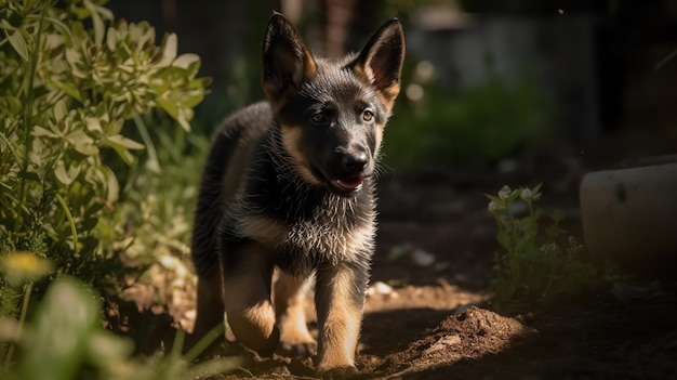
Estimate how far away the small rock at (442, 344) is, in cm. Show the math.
Opposite edges: (423, 352), (460, 336)
Physical size ≈ 15.7 cm
Apparent size = √((460 − 423)² + (352 − 336)²) = 40 px
Focal length ≈ 820 px
Depth = focal length × physical size / apparent size = 820 × 15.7 / 40 = 321.9 cm
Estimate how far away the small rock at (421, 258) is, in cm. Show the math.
Opposite edges: (411, 252), (433, 263)
Physical size ≈ 17.2 cm
Apparent size = √((433 − 411)² + (263 − 252)²) = 25 px
Depth = focal length × physical size / apparent size = 820 × 17.2 / 25 = 564.2 cm
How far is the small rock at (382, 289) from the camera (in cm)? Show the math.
Opposite edges: (366, 290), (394, 290)
Physical size ≈ 16.8 cm
Apparent size = 394 − 366 = 28 px
Depth = focal length × physical size / apparent size = 820 × 16.8 / 28 = 492.0 cm
